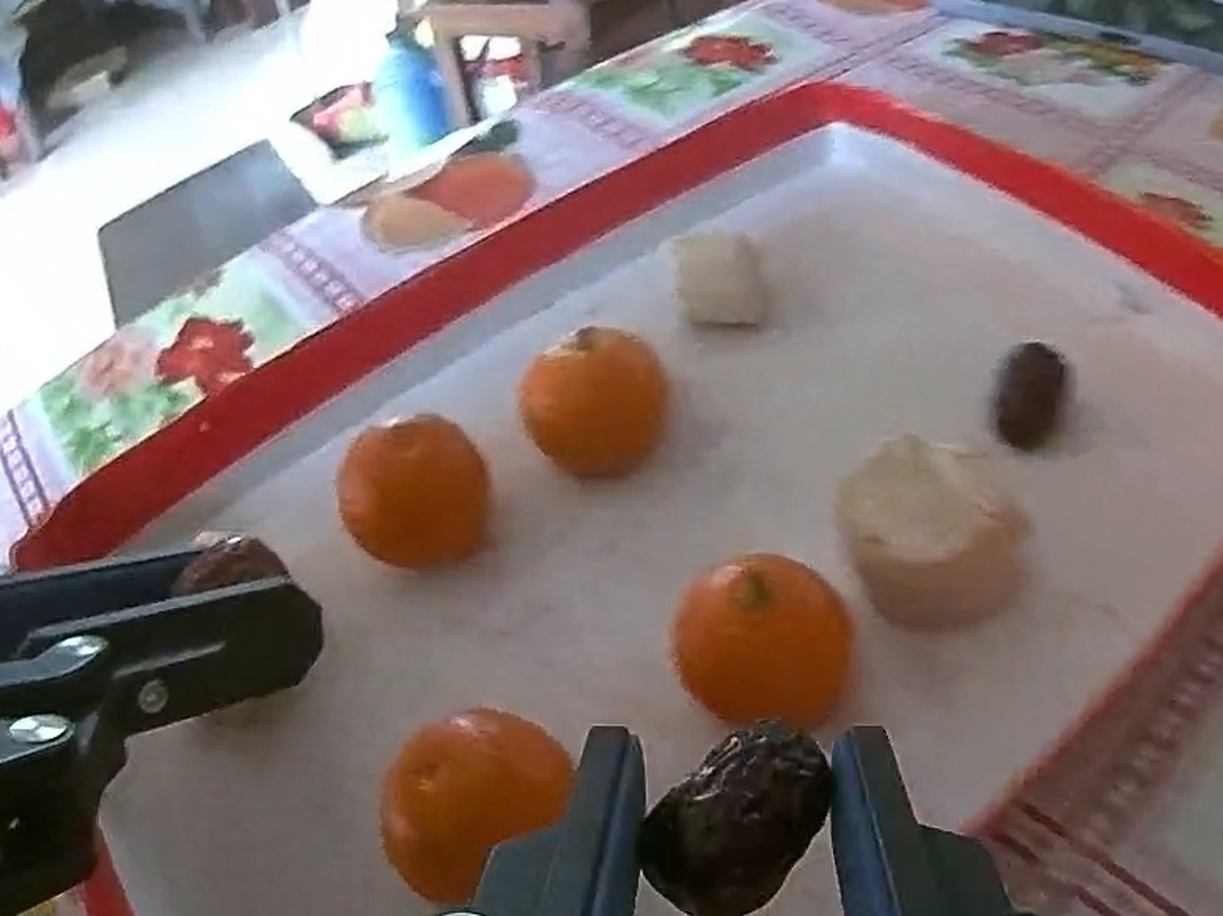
<question>Which is farther from the spot the photo was taken from, the red-rimmed white tray or the dark fruit near (744, 817)?</question>
<answer>The red-rimmed white tray</answer>
<question>How much length does the dark fruit near (744, 817) have, in inches?</question>
<answer>~1.0 inches</answer>
<question>From this photo, how wide is the dark fruit near (744, 817), in inches?</question>
<answer>~0.7 inches</answer>
